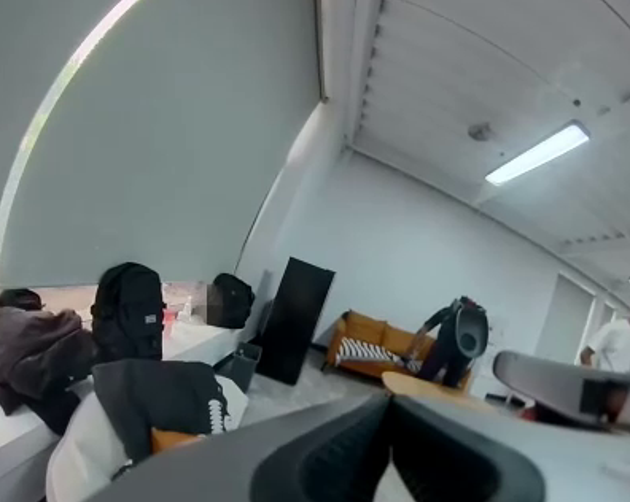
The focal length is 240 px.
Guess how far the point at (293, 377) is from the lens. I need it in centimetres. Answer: The camera is 196.3 cm from the point at (293, 377).
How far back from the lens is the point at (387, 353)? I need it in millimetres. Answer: It's 2453 mm away.
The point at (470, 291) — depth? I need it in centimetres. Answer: The point at (470, 291) sits about 289.8 cm away.
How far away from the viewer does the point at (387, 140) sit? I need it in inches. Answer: I'd say 121.1 in.
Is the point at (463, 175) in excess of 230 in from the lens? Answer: No.
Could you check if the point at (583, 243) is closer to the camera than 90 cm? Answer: No.
